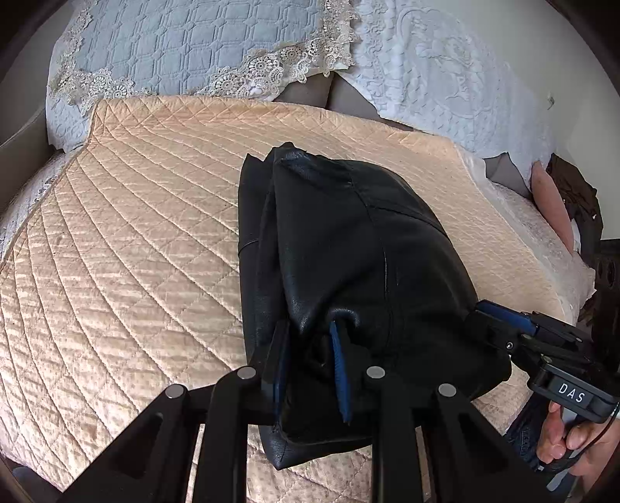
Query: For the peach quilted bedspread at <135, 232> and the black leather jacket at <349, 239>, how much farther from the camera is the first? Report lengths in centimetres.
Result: 4.2 centimetres
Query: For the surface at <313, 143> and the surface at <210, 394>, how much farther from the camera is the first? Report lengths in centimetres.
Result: 31.5 centimetres
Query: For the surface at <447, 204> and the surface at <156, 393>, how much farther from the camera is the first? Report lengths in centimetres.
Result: 25.3 centimetres
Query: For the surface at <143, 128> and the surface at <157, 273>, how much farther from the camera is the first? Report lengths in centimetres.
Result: 15.5 centimetres
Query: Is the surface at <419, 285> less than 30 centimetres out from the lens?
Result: yes
